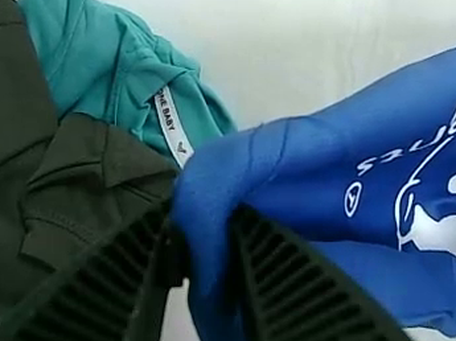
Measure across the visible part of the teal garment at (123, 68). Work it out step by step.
Actual span ≈ 5.1 cm
Endpoints: (98, 117), (146, 26)
Span in pixels = √((146 - 98)² + (117 - 26)²) = 103 px
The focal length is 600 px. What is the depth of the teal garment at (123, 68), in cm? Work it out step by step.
Distance = focal length · actual span / span in pixels = 600 · 5.1 / 103 = 29.7 cm
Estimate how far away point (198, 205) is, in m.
0.124
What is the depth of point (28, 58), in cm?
30.1
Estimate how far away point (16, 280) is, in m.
0.263
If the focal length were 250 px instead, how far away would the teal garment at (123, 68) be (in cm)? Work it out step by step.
Distance = focal length · actual span / span in pixels = 250 · 5.1 / 103 = 12.4 cm
